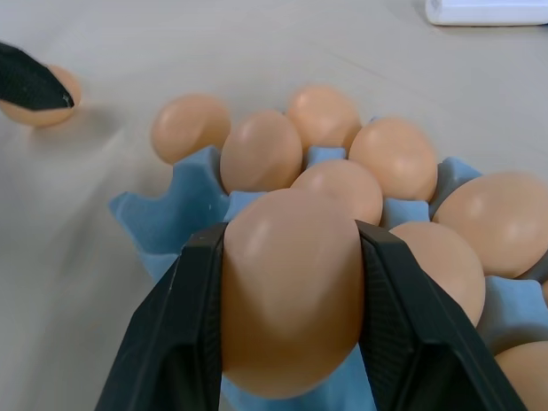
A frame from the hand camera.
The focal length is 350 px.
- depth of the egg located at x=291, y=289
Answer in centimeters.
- 7.2 centimeters
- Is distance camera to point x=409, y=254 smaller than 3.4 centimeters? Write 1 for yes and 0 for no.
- 0
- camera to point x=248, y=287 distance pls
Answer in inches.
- 2.9 inches
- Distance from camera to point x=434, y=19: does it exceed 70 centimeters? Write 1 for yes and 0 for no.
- 0
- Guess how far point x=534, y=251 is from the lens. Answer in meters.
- 0.144 meters
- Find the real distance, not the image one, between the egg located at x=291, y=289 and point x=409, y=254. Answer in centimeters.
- 2.5 centimeters
